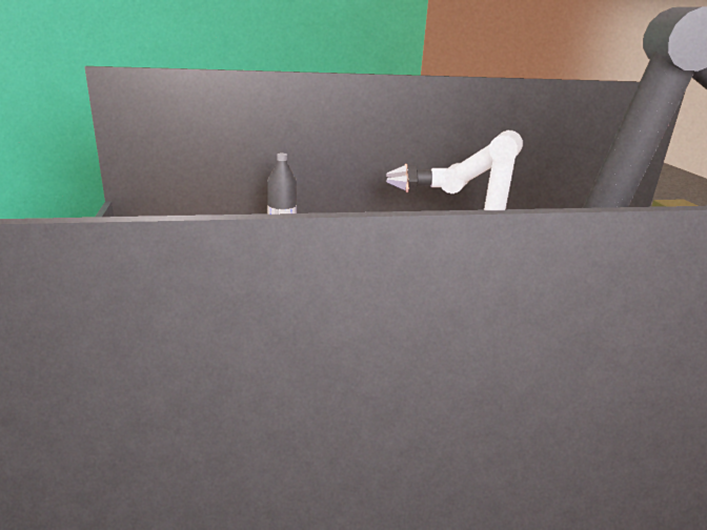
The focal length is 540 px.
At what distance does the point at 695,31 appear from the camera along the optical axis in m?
0.879

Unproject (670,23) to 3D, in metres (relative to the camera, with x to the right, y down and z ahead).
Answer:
(0.521, -0.397, 0.895)

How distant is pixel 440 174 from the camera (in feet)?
5.202

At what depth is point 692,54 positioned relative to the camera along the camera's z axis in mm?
894

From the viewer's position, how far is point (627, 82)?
74.56 inches

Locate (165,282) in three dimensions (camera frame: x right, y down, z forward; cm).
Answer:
(-27.1, 2.5, 77.0)

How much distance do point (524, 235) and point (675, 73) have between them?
15.68 inches

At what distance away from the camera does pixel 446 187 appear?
1594 mm

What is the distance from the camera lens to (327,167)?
1.817m

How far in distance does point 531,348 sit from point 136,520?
768 mm

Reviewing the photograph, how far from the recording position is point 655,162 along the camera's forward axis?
6.746 ft

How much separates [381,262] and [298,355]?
20.6cm

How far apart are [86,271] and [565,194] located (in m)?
1.768

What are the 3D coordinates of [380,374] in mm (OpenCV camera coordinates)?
(45, 187, 918)

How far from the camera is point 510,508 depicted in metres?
1.140

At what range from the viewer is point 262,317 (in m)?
0.825
